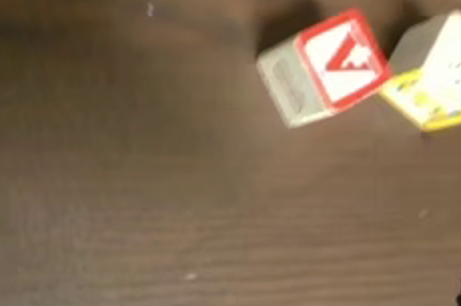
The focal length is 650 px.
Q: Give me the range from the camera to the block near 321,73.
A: 0.223 m.
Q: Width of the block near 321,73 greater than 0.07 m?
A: Nope.
